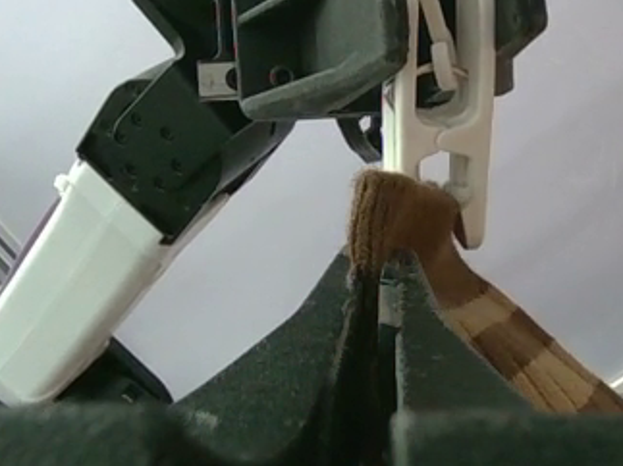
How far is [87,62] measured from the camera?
76.6 centimetres

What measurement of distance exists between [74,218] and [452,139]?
25.9 centimetres

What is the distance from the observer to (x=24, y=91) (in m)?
0.796

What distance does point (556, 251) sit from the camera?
711 millimetres

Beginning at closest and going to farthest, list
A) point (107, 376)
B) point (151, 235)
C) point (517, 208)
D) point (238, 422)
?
point (238, 422) → point (151, 235) → point (107, 376) → point (517, 208)

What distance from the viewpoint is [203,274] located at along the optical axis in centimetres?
82.6

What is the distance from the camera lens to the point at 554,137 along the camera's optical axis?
675mm

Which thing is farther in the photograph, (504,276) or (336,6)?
(504,276)

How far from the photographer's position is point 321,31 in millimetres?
184

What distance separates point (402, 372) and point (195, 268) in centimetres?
74.6

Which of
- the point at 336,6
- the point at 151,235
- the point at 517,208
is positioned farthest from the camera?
the point at 517,208

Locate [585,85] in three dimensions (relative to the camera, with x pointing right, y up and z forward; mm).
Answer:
(225, 120, 651)

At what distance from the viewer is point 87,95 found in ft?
2.552

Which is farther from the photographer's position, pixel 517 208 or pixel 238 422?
pixel 517 208

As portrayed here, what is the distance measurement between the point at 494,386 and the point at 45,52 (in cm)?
75.9

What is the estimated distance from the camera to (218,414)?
79 mm

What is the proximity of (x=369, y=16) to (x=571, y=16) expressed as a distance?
0.544m

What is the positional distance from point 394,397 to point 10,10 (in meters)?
0.771

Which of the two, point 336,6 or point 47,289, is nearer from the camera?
point 336,6

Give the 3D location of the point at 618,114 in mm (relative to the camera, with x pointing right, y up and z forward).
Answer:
(252, 97, 652)

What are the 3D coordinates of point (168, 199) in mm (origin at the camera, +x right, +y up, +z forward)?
(-57, 15, 351)

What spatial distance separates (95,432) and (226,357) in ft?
2.714

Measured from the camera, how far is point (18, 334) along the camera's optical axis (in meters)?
0.452
